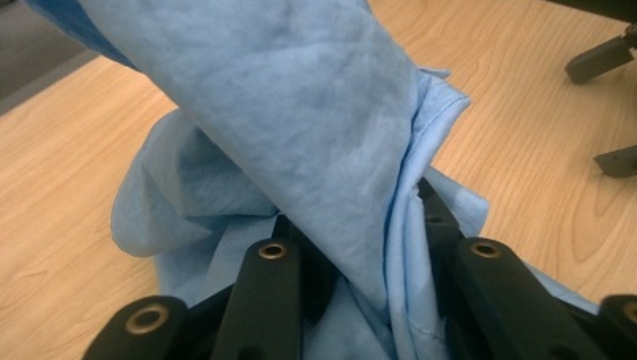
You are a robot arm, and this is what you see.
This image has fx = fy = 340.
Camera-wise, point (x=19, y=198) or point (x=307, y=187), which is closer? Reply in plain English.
Comparing point (x=19, y=198) and point (x=307, y=187), the smaller distance from the camera belongs to point (x=307, y=187).
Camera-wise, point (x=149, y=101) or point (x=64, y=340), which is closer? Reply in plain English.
Comparing point (x=149, y=101) and point (x=64, y=340), the smaller distance from the camera belongs to point (x=64, y=340).
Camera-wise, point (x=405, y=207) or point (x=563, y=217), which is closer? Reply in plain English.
Comparing point (x=405, y=207) and point (x=563, y=217), the smaller distance from the camera belongs to point (x=405, y=207).
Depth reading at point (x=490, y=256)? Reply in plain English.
Point (x=490, y=256) appears at a camera distance of 2.7 inches.
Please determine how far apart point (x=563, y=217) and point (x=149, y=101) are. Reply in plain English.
Point (x=149, y=101) lies at a distance from point (x=563, y=217) of about 13.8 inches.
